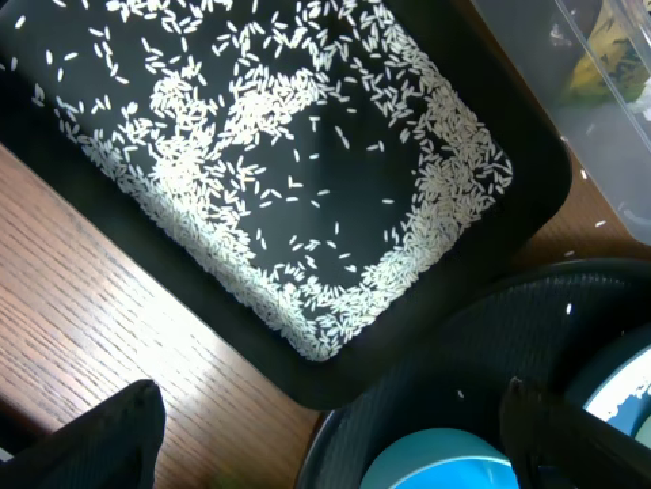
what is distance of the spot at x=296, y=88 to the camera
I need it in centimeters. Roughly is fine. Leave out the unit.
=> 23
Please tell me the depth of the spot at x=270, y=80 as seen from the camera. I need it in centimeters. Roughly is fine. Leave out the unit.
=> 23
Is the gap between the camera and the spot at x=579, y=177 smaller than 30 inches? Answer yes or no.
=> yes
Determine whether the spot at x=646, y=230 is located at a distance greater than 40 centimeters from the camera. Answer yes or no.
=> no
